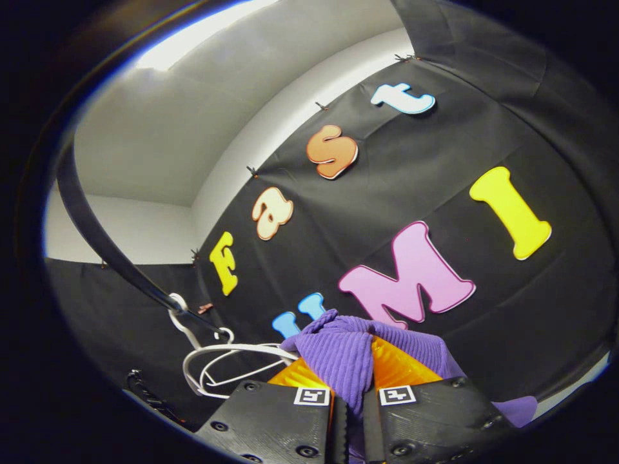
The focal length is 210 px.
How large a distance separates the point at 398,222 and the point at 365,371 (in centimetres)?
51.9

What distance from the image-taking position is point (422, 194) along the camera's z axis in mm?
502

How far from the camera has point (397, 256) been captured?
0.505 m

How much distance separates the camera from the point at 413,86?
567mm

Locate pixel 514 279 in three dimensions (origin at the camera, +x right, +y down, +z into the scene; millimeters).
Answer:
(499, 136, 309)

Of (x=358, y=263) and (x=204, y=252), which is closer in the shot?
(x=358, y=263)

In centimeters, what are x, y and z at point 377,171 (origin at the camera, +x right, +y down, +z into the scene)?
(21.1, -22.5, 61.0)

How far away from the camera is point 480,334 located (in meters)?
0.329

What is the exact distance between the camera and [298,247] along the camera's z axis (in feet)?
2.454

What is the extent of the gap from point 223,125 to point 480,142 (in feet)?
7.399

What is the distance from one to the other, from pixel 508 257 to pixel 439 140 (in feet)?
1.459

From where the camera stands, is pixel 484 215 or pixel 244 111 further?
pixel 244 111

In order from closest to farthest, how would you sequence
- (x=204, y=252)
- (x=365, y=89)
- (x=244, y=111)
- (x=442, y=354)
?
(x=442, y=354), (x=365, y=89), (x=204, y=252), (x=244, y=111)

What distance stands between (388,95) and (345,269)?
80.3 cm

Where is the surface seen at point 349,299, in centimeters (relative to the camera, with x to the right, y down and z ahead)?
(11.5, 23.1, 58.3)

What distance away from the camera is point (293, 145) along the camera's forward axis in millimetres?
893

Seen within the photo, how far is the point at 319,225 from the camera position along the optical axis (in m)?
0.703

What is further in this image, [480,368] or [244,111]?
[244,111]

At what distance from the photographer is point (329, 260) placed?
2.148 ft

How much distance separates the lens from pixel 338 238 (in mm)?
645

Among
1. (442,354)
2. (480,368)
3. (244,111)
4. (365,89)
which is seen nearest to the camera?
(442,354)

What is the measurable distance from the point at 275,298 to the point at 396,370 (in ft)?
2.536

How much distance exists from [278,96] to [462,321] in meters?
2.341
